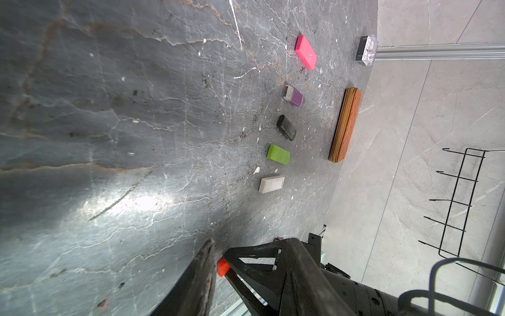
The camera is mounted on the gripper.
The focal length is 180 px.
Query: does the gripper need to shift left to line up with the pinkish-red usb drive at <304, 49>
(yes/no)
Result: no
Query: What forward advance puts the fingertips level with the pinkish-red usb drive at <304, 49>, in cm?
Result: 19.1 cm
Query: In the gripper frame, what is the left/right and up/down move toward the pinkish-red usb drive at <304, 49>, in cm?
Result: right: 6.7 cm, up: 9.4 cm
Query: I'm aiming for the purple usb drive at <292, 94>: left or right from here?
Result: right
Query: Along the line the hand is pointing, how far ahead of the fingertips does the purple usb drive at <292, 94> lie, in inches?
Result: 6.8 in
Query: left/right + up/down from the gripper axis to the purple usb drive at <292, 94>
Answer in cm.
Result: right: 5.2 cm, up: 4.5 cm
